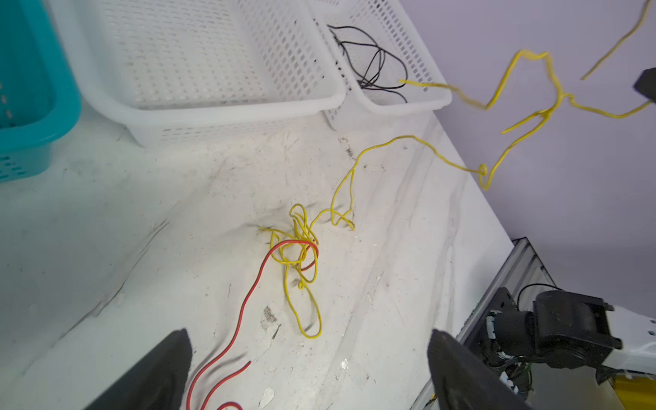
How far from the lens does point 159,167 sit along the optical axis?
27.6 cm

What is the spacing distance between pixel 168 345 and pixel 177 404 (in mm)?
20

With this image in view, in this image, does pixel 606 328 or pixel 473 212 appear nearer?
pixel 606 328

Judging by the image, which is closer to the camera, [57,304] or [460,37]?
[57,304]

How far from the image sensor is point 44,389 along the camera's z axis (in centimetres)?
18.2

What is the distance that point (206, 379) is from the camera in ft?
0.780

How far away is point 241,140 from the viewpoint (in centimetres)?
34.4

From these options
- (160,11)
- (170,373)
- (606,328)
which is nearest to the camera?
(170,373)

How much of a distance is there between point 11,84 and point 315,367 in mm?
400

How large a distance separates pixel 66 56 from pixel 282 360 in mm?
308

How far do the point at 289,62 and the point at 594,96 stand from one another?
59.3cm

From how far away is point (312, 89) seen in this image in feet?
1.143

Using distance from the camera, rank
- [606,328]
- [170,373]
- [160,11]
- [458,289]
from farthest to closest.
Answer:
[458,289] → [606,328] → [160,11] → [170,373]

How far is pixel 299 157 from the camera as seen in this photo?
1.274 ft

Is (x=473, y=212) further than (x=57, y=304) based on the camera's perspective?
Yes

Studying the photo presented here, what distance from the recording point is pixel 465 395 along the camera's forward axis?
0.083 metres

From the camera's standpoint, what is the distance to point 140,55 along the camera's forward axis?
0.300 m

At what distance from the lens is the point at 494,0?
58.7 cm

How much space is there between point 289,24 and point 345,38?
0.248 metres

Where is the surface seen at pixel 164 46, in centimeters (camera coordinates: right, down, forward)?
(-21.4, -19.3, 32.3)

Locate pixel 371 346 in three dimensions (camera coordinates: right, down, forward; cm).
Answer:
(5.4, 17.0, 34.4)

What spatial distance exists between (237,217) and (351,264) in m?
0.167

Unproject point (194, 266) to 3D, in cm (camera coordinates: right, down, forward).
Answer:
(-13.8, 5.9, 26.2)
